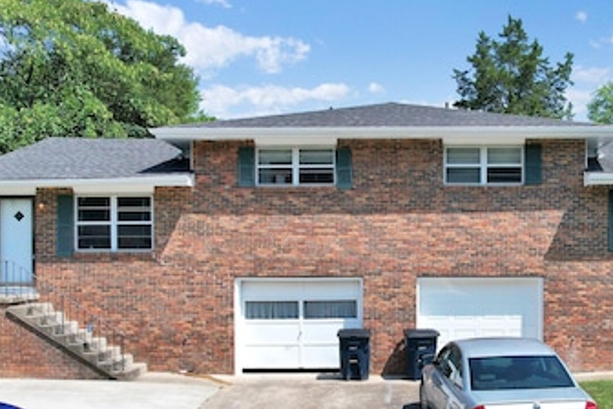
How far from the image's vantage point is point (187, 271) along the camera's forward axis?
50.9ft

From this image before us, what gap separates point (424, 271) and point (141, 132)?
70.6ft

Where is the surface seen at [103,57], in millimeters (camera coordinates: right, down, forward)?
(-8041, -5811, 29269)

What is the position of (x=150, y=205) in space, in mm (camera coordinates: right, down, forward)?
(-3497, 66, 16054)

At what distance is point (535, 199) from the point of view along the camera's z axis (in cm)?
1465

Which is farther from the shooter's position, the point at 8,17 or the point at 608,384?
the point at 8,17

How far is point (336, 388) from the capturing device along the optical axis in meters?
13.5

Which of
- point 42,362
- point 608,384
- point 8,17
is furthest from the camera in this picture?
point 8,17

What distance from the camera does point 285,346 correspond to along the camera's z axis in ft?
50.2

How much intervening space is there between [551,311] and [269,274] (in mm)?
6416

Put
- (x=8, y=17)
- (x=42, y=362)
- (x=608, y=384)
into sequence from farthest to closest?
(x=8, y=17) → (x=42, y=362) → (x=608, y=384)

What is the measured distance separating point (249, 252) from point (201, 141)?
2723mm

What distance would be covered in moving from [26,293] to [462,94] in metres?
41.1

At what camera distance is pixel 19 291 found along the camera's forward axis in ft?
53.9

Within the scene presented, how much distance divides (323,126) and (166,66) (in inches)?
1426

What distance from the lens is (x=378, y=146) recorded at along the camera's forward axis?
602 inches

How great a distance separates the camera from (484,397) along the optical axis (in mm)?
7356

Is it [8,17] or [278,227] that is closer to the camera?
[278,227]

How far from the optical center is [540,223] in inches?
574

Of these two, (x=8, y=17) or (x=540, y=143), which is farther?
(x=8, y=17)

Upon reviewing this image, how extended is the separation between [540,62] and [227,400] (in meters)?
44.2

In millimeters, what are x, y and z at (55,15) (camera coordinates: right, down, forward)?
(-9590, -7230, 28698)

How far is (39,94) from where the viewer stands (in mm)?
28933
